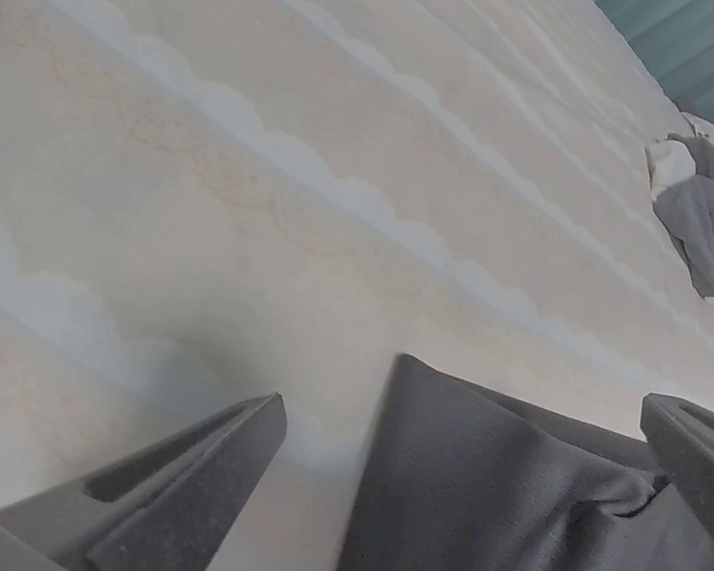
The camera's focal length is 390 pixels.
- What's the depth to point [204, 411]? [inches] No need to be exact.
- Roughly 4 in.
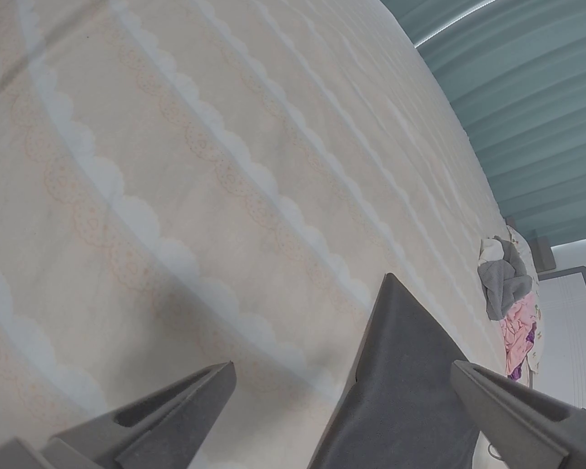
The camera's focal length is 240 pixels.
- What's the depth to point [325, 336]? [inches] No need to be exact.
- Roughly 6 in.
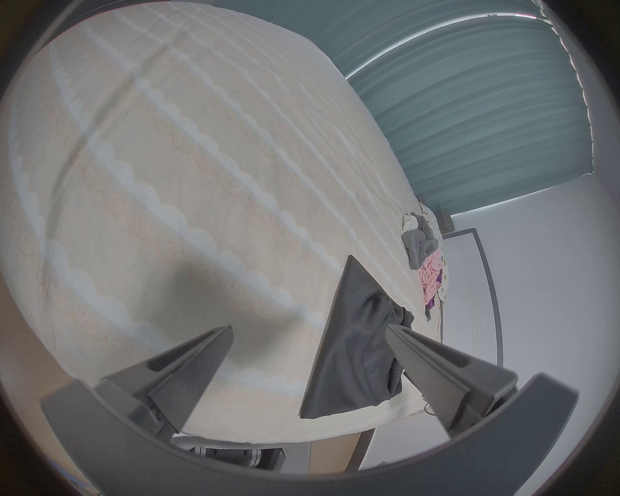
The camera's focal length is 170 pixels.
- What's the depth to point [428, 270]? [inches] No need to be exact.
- Roughly 25 in.
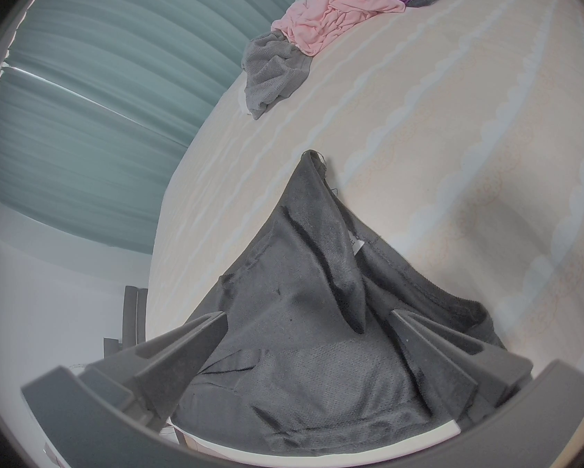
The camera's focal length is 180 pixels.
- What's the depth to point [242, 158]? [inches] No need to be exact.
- Roughly 12 in.
